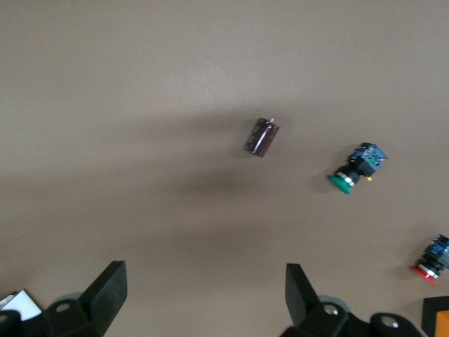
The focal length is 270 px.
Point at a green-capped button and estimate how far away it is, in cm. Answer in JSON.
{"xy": [354, 168], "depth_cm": 40.2}
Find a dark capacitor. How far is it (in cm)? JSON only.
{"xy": [262, 136], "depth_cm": 38.5}
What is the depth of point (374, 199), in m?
0.438
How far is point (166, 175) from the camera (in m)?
0.422
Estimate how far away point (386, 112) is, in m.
0.404
